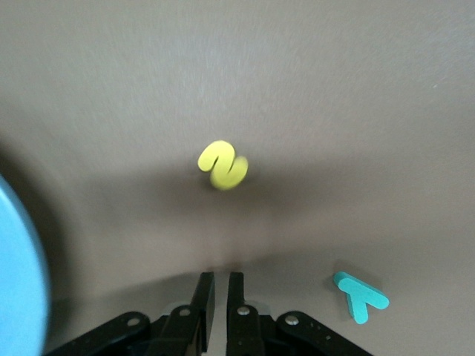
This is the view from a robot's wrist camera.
From the wrist camera view, how far is the blue plate at pixel (24, 276) from the fingertips in centimetres? Tell me briefly. Answer: Close to 9.9 centimetres.
